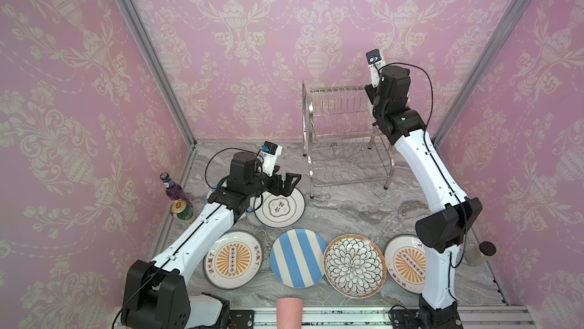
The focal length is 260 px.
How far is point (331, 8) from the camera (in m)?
0.82
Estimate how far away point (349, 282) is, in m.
0.82
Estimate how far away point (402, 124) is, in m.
0.58
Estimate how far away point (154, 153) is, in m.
0.97
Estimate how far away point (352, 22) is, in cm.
85.5
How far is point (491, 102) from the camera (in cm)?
93.2
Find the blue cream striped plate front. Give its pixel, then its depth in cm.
(298, 258), 88.1 cm
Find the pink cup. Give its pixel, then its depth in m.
(290, 311), 0.723 m
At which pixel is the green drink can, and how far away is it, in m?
(183, 210), 0.881 m
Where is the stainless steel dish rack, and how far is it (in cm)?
(338, 148), 120.8 cm
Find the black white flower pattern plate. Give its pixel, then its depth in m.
(355, 265), 0.860 m
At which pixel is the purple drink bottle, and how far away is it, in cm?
(174, 191), 89.5 cm
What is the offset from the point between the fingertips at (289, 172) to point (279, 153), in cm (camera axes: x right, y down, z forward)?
-2.5, -5.5, -8.9
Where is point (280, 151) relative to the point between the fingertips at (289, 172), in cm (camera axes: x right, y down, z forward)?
-2.3, -6.2, -8.6
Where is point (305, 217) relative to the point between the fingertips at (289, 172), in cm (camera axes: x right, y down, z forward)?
5.3, 17.7, 16.2
